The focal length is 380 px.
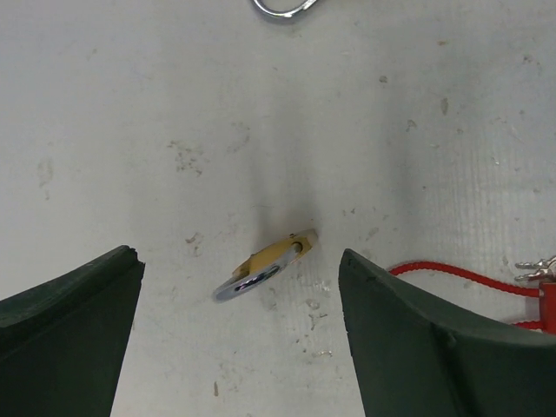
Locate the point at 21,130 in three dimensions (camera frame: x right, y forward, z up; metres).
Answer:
(-0.241, 0.333, 0.073)

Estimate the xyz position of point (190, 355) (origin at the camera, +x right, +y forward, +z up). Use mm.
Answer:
(-74, 311, -124)

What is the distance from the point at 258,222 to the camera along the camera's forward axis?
0.960 ft

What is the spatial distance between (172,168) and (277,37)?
0.428 feet

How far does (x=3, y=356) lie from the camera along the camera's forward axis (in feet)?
0.212

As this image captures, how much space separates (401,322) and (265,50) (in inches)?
9.76

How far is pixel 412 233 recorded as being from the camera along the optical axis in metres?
0.271

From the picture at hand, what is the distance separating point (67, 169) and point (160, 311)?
153mm

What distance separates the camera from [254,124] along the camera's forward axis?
289 millimetres

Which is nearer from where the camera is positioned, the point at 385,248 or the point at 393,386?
the point at 393,386

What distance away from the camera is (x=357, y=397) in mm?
285

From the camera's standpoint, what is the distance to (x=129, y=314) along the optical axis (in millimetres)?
133

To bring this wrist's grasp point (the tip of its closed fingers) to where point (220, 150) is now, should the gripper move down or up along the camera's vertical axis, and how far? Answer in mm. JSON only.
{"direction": "up", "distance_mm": 64}

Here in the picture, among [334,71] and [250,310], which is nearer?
[334,71]

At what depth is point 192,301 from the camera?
30.8cm

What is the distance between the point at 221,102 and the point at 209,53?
0.130 feet

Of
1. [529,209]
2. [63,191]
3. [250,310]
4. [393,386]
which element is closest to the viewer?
[393,386]

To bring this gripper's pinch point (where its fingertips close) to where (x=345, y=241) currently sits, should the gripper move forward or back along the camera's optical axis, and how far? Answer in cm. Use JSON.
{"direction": "forward", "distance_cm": 13.2}

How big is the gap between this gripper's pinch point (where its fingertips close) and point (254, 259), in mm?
110

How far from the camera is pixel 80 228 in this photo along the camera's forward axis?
326 mm

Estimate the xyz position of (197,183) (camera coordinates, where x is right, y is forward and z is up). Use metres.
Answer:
(-0.065, 0.301, 0.020)

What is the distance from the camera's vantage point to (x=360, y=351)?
118 millimetres

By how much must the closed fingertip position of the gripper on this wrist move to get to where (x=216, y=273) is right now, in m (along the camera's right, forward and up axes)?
(-0.033, 0.154, -0.034)

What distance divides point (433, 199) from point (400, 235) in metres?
0.033

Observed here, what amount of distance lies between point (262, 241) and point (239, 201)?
1.41 inches

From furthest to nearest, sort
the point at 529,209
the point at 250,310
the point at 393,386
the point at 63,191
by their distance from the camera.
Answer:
the point at 63,191, the point at 250,310, the point at 529,209, the point at 393,386

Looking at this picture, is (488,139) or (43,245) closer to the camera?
(488,139)
